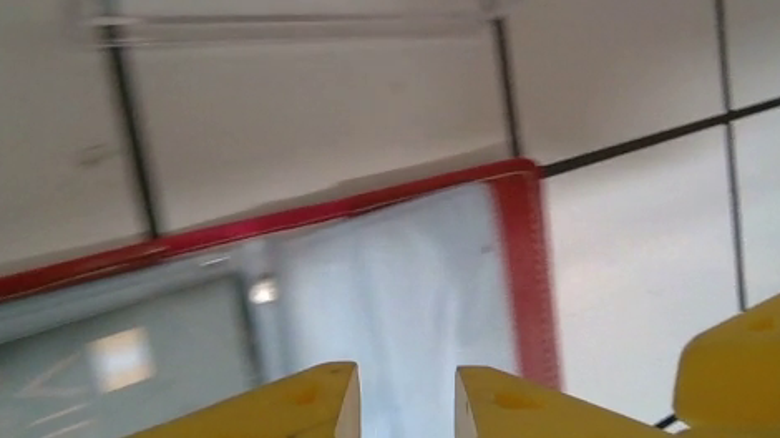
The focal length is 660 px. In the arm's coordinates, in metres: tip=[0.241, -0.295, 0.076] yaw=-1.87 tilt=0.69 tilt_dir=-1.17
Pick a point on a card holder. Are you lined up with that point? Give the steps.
Card holder: at (402, 302)
Going straight down, the gripper lands at: (250, 295)
Error right in the picture ≈ 0.040 m
Error up in the picture ≈ -0.008 m
Picture right, in the arm's axes = (cos(yaw), sin(yaw)) = (cos(-1.87), sin(-1.87)) = (-0.295, -0.956)
Picture up, in the arm's axes = (-sin(yaw), cos(yaw)) = (0.956, -0.295)
Move = error right × picture right + error up × picture up = 0.040 × (-0.295, -0.956) + (-0.008) × (0.956, -0.295) = (-0.019, -0.036) m
Goal = tip + move = (0.241, -0.295) + (-0.019, -0.036) = (0.222, -0.331) m
Distance to move = √((-0.019)² + (-0.036)²) = 0.041 m
Lined up (within 0.02 m)? 0.041 ≥ 0.02, so no
